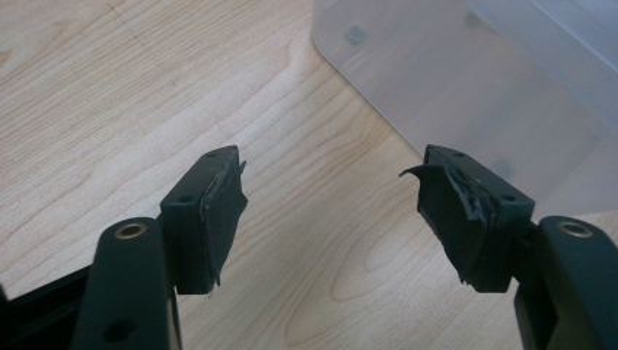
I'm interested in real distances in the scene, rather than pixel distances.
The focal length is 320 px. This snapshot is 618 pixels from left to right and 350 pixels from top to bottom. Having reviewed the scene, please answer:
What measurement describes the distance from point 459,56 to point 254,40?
130mm

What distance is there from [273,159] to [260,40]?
0.079 metres

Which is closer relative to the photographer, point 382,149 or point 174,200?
point 174,200

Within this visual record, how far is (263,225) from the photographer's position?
163mm

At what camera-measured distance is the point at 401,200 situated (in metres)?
0.171

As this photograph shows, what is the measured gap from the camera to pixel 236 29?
0.196 meters

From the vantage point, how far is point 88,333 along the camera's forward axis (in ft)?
0.159

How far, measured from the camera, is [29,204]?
15.9 centimetres

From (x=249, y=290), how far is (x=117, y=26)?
0.176m

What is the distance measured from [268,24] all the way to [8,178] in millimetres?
166

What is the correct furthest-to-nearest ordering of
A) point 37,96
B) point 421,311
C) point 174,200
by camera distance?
1. point 37,96
2. point 421,311
3. point 174,200

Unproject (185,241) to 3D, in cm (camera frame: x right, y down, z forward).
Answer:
(-3.0, 1.6, 7.7)

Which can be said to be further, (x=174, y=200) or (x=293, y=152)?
(x=293, y=152)

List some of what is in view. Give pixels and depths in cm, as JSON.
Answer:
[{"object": "box wall", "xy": [468, 95], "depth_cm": 19.2}]

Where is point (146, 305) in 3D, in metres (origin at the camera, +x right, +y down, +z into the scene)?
(-0.028, 0.022, 0.053)

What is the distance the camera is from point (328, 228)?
16.5 centimetres

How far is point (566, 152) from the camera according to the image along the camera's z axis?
0.184 m

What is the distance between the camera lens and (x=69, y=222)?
158 mm
